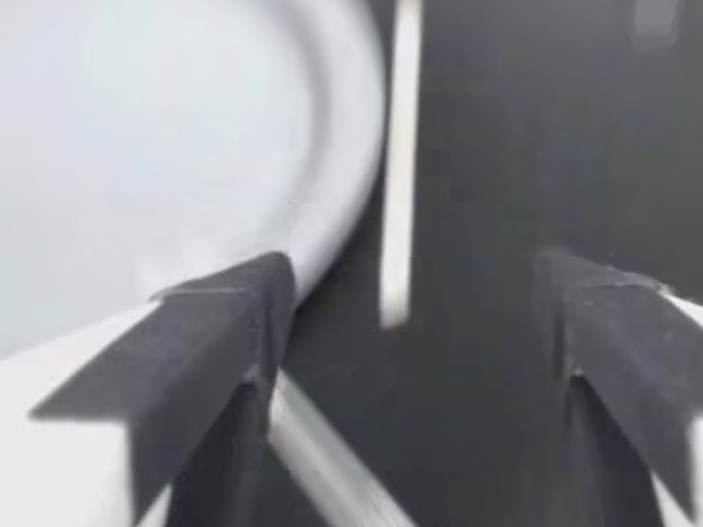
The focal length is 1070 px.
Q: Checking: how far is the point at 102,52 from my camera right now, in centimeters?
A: 43.2 cm
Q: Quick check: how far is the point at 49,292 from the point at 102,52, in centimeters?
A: 11.0 cm
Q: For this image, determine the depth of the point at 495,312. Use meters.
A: 0.380 m
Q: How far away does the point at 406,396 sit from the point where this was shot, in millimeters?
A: 363 mm
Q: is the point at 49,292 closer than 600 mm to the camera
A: yes
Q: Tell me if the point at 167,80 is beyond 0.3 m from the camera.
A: yes
